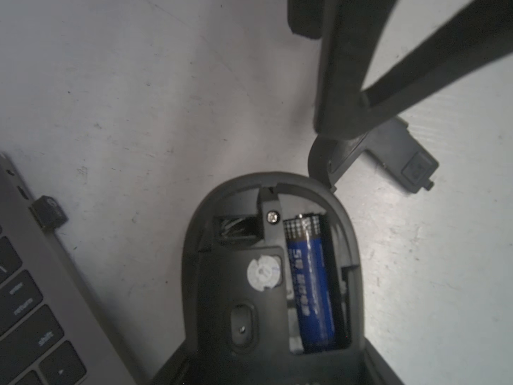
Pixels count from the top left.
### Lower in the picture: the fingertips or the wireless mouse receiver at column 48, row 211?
the fingertips

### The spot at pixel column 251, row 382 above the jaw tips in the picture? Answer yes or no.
no

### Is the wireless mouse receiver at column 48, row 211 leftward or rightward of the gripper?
left

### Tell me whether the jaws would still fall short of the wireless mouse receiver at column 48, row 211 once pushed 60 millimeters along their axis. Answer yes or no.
no

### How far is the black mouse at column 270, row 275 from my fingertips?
2.9 centimeters

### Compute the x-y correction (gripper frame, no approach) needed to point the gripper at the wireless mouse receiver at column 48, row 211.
left 10.1 centimeters, up 3.1 centimeters

